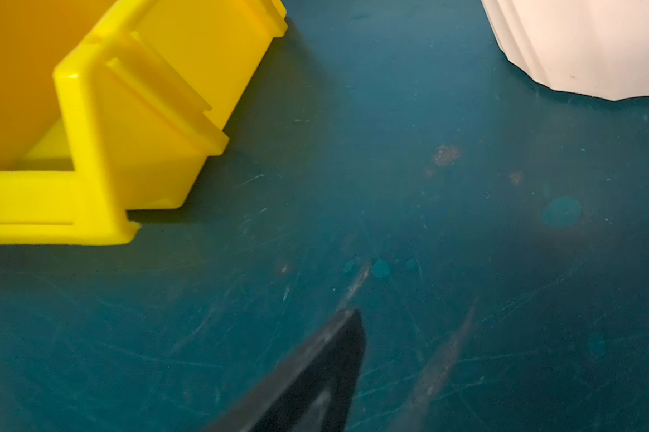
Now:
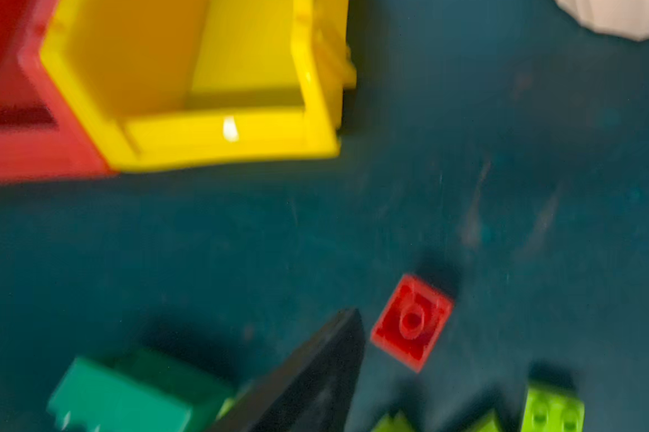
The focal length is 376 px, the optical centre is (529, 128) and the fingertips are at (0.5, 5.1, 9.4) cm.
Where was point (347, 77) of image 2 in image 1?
[204, 141]
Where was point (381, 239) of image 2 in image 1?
[157, 397]
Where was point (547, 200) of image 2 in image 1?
[442, 343]
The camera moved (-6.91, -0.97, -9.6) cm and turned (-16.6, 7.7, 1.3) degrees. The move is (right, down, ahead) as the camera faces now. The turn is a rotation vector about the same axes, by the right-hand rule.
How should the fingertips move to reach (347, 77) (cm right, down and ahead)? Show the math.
In image 1: (204, 141)
Lens distortion: small
With the camera's turn undone = (204, 141) rotated by (16.6, -7.7, -1.3) degrees = (89, 33)
Disparity in x = 89 - 347 = -258 px
Pixels from centre = 89 - 529 = -440 px
Depth = (focal length · move right - pixels from centre · move ahead) / disparity = (376 · (-6.91) - (-440) · (-9.6)) / (-258) = (-2598.16 - 4224) / (-258) = -6822.16 / (-258) = 26.4 cm
Right of the camera ≈ -12.8 cm
Down from the camera ≈ -3.3 cm
From the fingertips = (right, down, depth) - fingertips = (-12.8, -3.3, 26.4) - (0.5, 5.1, 9.4) = (-13.3, -8.4, 17.0) cm
Would the fingertips close on that exact spot? no
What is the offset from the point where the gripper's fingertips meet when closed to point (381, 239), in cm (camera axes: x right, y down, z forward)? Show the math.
In image 1: (157, 397)
Lens distortion: small
With the camera's turn undone = (157, 397) rotated by (16.6, -7.7, -1.3) degrees = (121, 290)
Disparity in x = 121 - 381 = -260 px
Pixels from centre = 121 - 529 = -408 px
Depth = (focal length · move right - pixels from centre · move ahead) / disparity = (376 · (-6.91) - (-408) · (-9.6)) / (-260) = (-2598.16 - 3916.8) / (-260) = -6514.96 / (-260) = 25.1 cm
Right of the camera ≈ -9.9 cm
Down from the camera ≈ 6.9 cm
From the fingertips = (right, down, depth) - fingertips = (-9.9, 6.9, 25.1) - (0.5, 5.1, 9.4) = (-10.4, 1.8, 15.7) cm
Would the fingertips close on that exact spot? no
